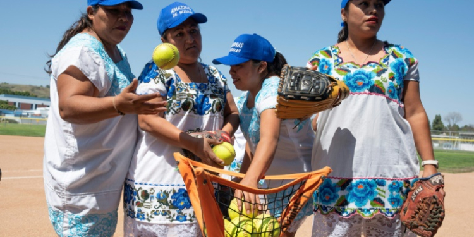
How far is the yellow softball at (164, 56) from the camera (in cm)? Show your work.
Endpoints: (152, 56), (179, 56)
Physical span ≈ 17.9 cm
Span in the image = 179 - 152 = 27 px
Focal length ≈ 430 px
Distance from the camera = focal length · physical span / span in the image = 430 · 17.9 / 27 = 285.1 cm
